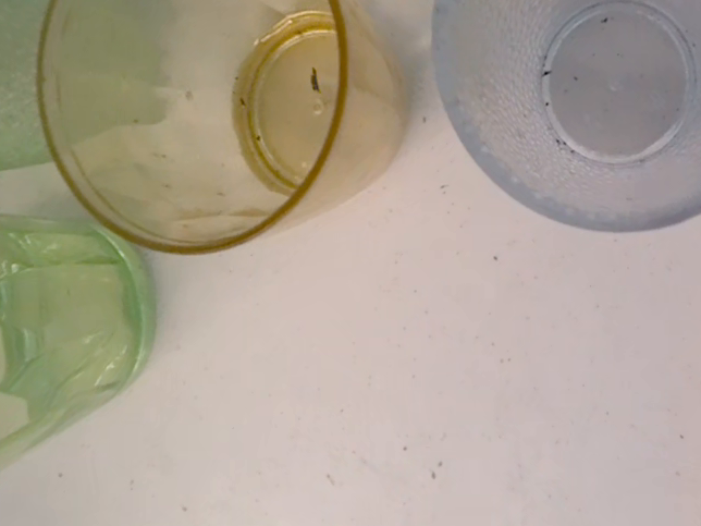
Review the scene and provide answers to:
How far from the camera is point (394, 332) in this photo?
0.234 meters

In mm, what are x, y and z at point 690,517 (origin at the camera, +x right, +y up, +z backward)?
(100, -69, -207)

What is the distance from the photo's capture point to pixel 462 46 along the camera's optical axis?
0.491 ft

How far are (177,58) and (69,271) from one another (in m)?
0.068

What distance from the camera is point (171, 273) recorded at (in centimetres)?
25.9

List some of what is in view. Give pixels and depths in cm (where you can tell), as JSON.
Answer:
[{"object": "small amber glass", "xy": [201, 69]}, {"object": "clear dotted glass", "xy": [626, 28]}, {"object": "cream tray", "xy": [395, 459], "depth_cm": 23.7}]

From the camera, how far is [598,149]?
0.205 metres

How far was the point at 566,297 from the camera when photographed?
0.702 ft

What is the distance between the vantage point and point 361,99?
0.536 feet

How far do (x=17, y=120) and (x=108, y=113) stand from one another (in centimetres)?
2.4

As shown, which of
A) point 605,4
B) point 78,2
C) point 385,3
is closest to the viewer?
point 78,2

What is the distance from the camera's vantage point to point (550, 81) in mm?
206

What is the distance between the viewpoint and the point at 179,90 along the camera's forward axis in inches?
8.48

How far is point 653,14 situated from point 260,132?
0.126 meters

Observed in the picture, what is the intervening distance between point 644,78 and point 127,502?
0.213 m

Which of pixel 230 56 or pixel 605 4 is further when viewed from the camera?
pixel 230 56

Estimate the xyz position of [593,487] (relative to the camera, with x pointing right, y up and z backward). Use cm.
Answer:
(7.4, -6.2, -21.6)

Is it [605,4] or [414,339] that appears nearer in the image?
[605,4]
